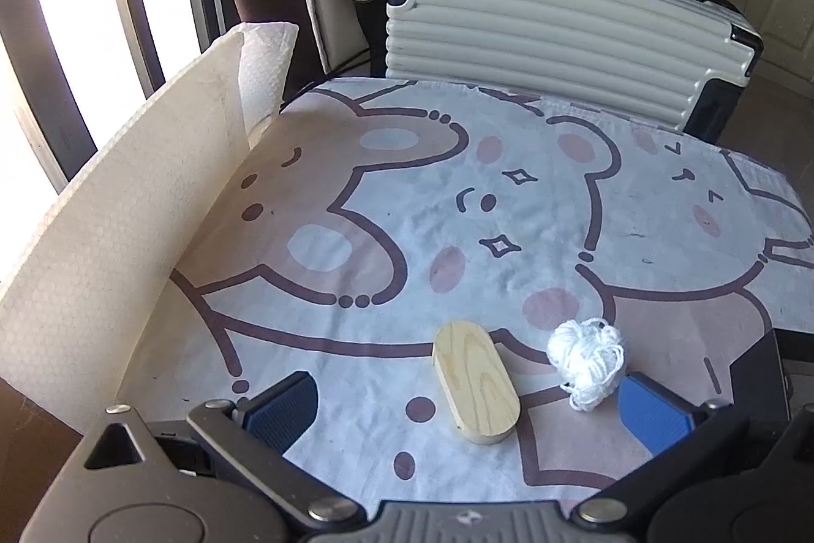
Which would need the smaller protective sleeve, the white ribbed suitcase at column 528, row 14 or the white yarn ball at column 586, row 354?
the white yarn ball
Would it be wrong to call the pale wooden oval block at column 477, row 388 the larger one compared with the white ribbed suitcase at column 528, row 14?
yes
